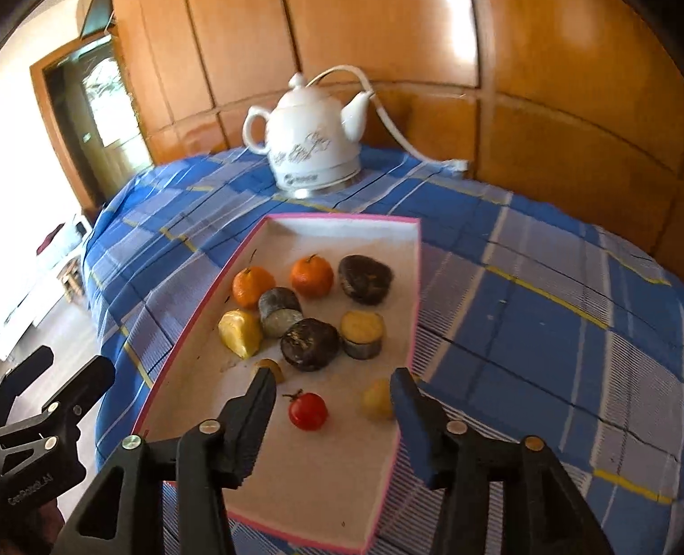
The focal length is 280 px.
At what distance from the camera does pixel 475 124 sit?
1.245ft

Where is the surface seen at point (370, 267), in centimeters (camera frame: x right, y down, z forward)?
(2.5, -0.9, 24.4)

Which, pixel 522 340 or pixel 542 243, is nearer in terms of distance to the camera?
pixel 522 340

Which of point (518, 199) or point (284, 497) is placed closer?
point (284, 497)

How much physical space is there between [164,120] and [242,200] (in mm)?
964

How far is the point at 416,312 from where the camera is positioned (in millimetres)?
202

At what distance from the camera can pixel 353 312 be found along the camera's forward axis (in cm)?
21.1

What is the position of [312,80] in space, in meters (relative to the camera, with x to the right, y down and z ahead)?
(-0.060, -0.437, 0.493)

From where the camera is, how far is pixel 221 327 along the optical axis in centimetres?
22.5

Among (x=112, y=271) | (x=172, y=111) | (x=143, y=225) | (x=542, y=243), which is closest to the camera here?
(x=542, y=243)

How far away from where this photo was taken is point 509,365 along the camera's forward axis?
191 millimetres

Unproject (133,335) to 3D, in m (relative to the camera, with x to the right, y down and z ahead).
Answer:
(-0.234, 0.061, 0.241)

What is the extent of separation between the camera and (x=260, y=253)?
0.322 meters

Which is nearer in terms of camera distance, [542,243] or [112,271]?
[542,243]

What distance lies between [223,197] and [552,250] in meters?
0.540

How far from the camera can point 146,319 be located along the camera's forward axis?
0.848 feet

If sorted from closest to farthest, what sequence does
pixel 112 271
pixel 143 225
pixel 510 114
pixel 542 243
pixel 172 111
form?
pixel 542 243, pixel 510 114, pixel 112 271, pixel 143 225, pixel 172 111

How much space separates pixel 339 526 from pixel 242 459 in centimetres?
12.4

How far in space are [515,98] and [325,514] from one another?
55.0 cm

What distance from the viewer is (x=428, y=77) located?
0.367m

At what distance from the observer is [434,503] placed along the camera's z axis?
12.5cm

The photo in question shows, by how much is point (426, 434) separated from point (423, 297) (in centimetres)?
19.4

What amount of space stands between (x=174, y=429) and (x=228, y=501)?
7.9 cm
